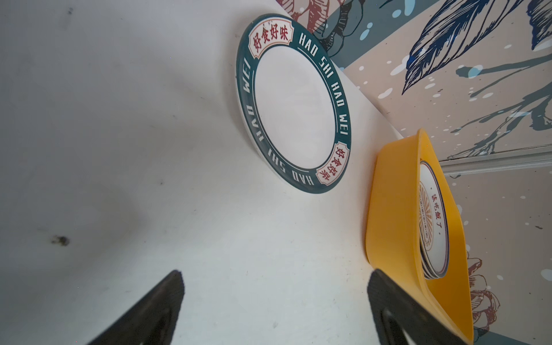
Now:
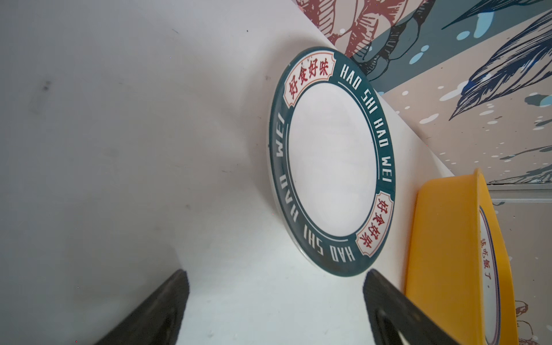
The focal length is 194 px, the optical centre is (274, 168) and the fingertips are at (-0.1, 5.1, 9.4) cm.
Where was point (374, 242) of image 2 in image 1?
[331, 177]
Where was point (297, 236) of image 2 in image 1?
[263, 152]
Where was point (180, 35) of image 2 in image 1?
out of view
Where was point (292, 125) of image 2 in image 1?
[257, 72]
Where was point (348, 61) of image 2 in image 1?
[306, 31]
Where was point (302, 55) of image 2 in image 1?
[263, 17]
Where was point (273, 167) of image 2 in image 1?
[240, 94]
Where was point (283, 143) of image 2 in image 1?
[250, 83]
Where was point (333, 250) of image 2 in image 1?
[294, 174]
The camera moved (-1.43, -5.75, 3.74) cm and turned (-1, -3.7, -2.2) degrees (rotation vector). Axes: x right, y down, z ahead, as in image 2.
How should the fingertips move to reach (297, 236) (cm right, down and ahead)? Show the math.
In image 1: (263, 152)
Lens distortion: small
Corrected for the turn = (263, 152) rotated by (1, 3.7, 2.2) degrees = (276, 148)
Parallax in y = 148 - 236 = -88 px
Pixels from centre = 148 - 168 = -20 px
Depth = (focal length × move down - pixels from centre × move ahead) / parallax = (194 × (-5.75) - (-20) × 3.74) / (-88) = (-1115.5 - (-74.8)) / (-88) = -1040.7 / (-88) = 11.8 cm
Right of the camera ≈ 1.4 cm
Down from the camera ≈ 3.9 cm
Offset = (right, down, depth) - fingertips = (1.4, 3.9, 11.8) - (-0.1, 5.1, 9.4) = (1.5, -1.2, 2.4) cm
Between the fingers? no
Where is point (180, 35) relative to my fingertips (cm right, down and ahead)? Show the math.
In image 1: out of view, so can't triangulate
Depth by eye ≈ 10.8 cm
Right of the camera ≈ -5.3 cm
Down from the camera ≈ -6.9 cm
Offset = (right, down, depth) - fingertips = (-5.3, -6.9, 10.8) - (-0.1, 5.1, 9.4) = (-5.2, -12.0, 1.4) cm
Between the fingers? no
